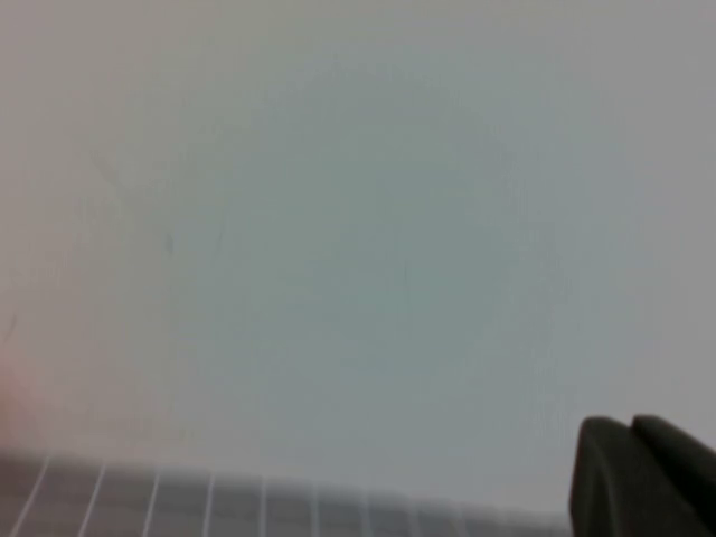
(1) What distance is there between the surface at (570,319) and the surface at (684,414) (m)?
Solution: 0.168
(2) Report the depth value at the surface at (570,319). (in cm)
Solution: 61.0
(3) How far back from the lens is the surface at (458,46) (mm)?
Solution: 501
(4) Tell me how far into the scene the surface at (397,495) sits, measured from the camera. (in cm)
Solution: 68.1
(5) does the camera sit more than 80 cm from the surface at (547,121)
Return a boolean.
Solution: False
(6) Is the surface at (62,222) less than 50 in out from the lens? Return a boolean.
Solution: True
